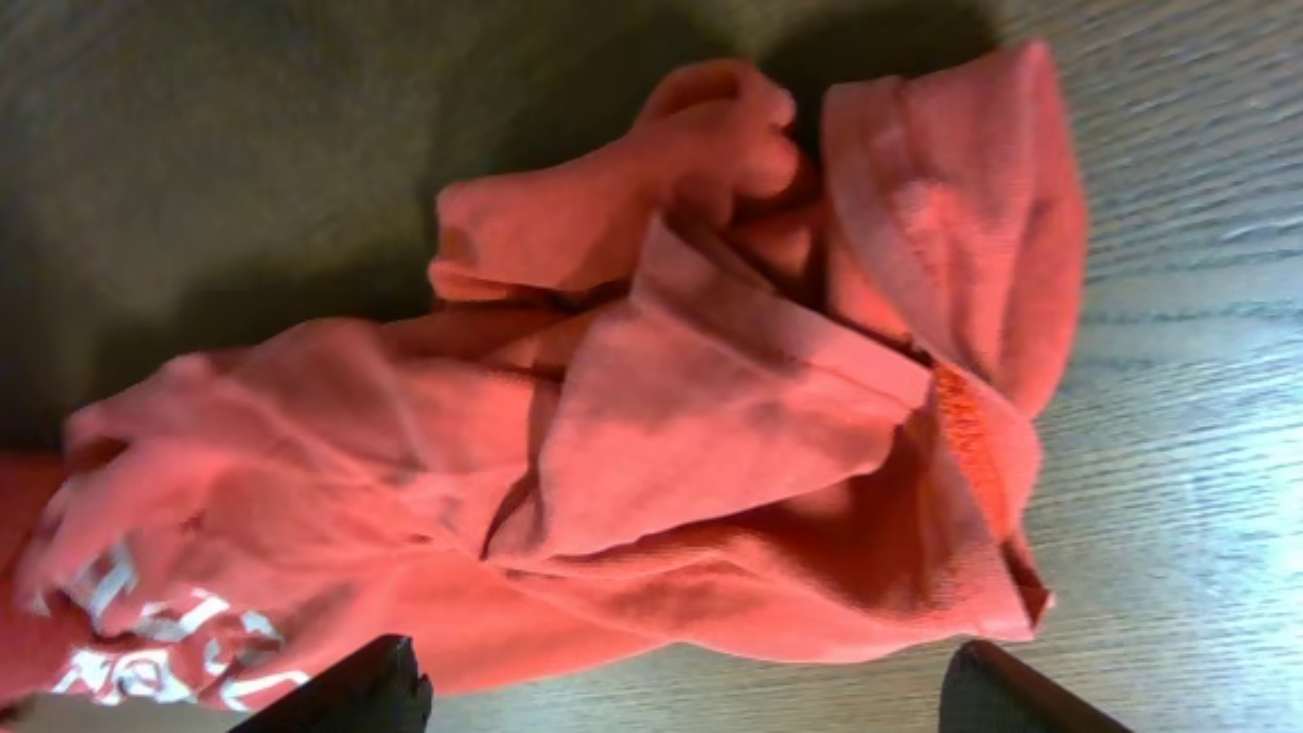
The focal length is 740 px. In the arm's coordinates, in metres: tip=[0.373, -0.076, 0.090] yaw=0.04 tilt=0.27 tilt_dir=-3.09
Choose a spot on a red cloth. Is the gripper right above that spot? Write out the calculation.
Red cloth: pixel (684, 443)
Spot straight below the gripper: (768, 447)
Offset right in the picture ≈ -0.018 m
Offset up in the picture ≈ -0.001 m
Picture right, in the arm's axes = (cos(yaw), sin(yaw)) = (cos(0.04), sin(0.04)) = (0.999, 0.040)
Picture up, in the arm's axes = (-sin(yaw), cos(yaw)) = (-0.040, 0.999)
Move = offset right × picture right + offset up × picture up = -0.018 × (0.999, 0.040) + (-0.001) × (-0.040, 0.999) = (-0.018, -0.002) m
Target = tip + move = (0.373, -0.076) + (-0.018, -0.002) = (0.355, -0.078) m
Distance to move = √((-0.018)² + (-0.002)²) = 0.018 m
Lined up (within 0.02 m)? 0.018 < 0.02, so yes
